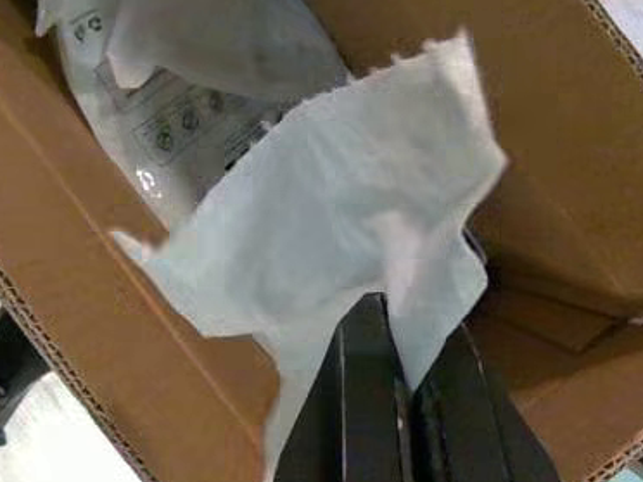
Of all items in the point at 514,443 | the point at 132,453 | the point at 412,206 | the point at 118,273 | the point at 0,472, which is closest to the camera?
the point at 514,443

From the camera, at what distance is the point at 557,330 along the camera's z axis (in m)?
0.344

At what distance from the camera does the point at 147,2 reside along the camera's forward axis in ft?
1.316

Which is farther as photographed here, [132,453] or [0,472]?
[0,472]

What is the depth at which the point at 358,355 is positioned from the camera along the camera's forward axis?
0.082 m

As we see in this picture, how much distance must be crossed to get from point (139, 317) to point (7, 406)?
476mm

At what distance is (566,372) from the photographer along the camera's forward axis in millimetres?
298

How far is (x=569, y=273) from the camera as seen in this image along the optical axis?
1.113 feet

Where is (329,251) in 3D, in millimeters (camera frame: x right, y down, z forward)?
(1, 2, 111)

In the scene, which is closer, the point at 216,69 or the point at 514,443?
the point at 514,443

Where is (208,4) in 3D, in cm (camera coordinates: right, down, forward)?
(-6.8, -14.2, 41.8)

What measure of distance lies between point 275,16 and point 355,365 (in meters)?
0.400

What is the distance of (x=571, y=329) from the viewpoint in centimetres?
33.5

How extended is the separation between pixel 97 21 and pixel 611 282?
0.300 m

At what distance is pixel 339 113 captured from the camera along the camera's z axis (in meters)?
0.108

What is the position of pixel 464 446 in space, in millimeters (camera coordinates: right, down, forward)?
(15, 21, 72)

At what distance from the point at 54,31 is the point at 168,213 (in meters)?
0.121

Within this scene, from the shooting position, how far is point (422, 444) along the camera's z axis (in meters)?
0.074

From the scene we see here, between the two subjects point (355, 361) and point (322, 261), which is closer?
point (355, 361)

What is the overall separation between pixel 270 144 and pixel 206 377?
14.7 centimetres

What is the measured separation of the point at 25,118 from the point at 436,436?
0.256 m

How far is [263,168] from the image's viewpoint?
11.3cm

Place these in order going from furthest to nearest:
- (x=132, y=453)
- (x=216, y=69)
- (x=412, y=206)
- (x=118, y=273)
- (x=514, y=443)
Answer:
(x=216, y=69), (x=118, y=273), (x=132, y=453), (x=412, y=206), (x=514, y=443)
